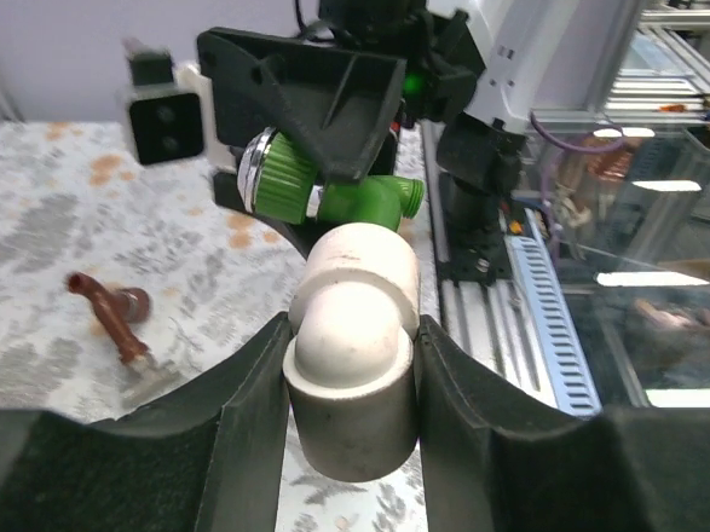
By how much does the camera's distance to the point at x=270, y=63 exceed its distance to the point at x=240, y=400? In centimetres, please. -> 12.9
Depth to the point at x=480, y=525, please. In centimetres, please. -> 6.5
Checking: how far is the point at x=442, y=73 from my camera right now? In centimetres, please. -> 32.0
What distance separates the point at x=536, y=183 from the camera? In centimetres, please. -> 65.4
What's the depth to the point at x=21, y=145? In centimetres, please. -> 74.9
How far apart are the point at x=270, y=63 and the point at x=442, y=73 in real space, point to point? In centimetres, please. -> 15.3
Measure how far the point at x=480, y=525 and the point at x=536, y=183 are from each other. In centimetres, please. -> 65.3
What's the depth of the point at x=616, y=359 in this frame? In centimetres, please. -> 45.3
